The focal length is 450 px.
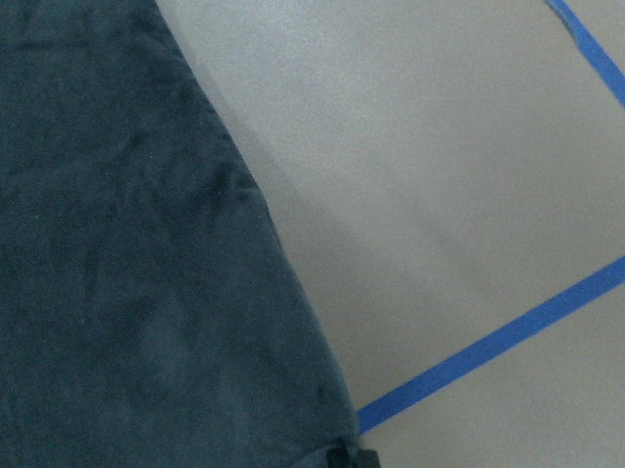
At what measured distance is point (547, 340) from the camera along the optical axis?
0.667 ft

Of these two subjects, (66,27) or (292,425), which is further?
(66,27)

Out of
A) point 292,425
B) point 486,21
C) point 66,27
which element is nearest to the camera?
point 292,425

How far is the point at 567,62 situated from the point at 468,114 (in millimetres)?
56

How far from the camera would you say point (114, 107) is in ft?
0.792

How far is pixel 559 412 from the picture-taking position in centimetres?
19.8

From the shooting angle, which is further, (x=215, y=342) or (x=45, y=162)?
(x=45, y=162)

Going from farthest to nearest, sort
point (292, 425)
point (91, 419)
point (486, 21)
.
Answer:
point (486, 21) → point (91, 419) → point (292, 425)

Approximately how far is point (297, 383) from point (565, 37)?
21.4 cm

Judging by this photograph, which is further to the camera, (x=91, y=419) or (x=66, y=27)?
(x=66, y=27)

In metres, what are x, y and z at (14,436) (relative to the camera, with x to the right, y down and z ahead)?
(-0.141, 0.096, 0.211)

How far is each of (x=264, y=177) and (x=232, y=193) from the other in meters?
0.020

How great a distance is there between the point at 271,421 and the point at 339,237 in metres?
0.089

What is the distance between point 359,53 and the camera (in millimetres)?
237

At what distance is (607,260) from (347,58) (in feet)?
0.525

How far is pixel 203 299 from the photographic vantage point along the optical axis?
0.213 metres

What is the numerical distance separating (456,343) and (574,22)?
0.566ft

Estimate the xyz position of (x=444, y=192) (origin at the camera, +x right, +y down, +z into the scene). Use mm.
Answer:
(64, -19, 220)

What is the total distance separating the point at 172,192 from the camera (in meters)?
0.225

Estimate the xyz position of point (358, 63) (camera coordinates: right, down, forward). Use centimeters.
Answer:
(2.4, -8.8, 23.6)

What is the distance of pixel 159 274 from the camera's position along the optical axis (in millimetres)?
220

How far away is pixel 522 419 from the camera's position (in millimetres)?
199

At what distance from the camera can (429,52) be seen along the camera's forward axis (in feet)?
0.766
